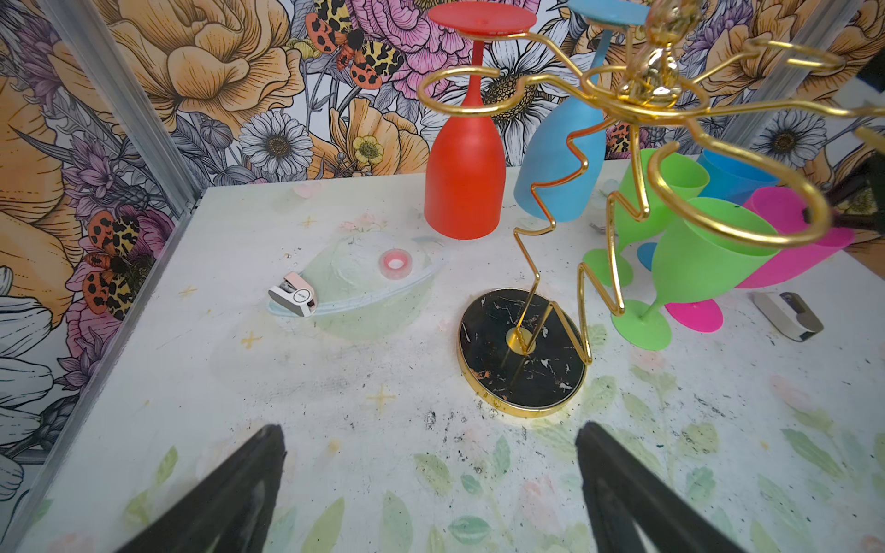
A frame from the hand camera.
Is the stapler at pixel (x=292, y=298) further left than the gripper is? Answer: Yep.
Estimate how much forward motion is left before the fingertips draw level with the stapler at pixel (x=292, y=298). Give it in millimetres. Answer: 286mm.
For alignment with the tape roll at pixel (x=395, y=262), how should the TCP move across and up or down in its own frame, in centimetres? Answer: 5.0cm left, 12.1cm down.
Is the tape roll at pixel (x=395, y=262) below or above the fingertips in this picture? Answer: Above.
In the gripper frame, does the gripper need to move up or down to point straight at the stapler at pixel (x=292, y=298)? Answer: Down.
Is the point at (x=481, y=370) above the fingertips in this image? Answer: Yep.
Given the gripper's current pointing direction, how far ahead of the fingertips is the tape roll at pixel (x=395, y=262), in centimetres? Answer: 36.9cm.
